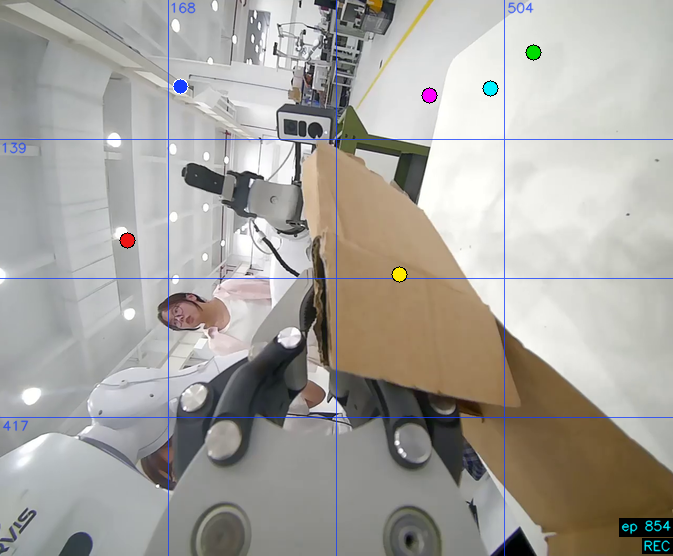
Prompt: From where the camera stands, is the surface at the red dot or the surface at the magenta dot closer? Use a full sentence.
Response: Checking the surface at the red dot against the surface at the magenta dot, the one with less depth is the surface at the magenta dot.

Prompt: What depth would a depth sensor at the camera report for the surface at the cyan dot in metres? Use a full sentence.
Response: The image puts the surface at the cyan dot at a depth of 0.36 meters.

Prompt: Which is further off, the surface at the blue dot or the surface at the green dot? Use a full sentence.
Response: Out of the surface at the blue dot and the surface at the green dot, the one further from the camera is the surface at the blue dot.

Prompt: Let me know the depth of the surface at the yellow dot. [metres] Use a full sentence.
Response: The surface at the yellow dot has a depth from the camera of 0.08 meters.

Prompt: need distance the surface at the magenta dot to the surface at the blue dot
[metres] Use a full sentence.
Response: The vector from the surface at the magenta dot to the surface at the blue dot has a length of 4.59 meters.

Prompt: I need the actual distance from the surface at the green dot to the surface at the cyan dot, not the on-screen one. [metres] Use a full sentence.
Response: distance from the surface at the green dot to the surface at the cyan dot is roughly 0.08 meters

